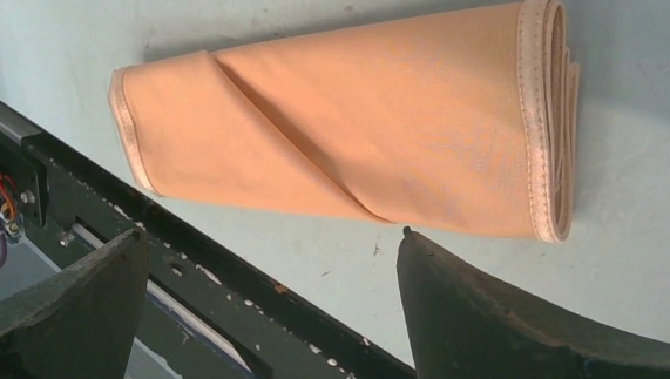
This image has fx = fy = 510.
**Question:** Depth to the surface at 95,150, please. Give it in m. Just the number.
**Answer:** 0.381

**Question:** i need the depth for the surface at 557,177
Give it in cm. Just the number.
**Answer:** 18.8

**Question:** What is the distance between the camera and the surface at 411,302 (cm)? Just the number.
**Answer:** 13.7

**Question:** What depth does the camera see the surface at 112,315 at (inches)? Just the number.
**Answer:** 4.3

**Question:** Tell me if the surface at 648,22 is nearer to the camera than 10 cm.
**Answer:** No.

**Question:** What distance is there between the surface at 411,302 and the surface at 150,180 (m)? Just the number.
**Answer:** 0.223

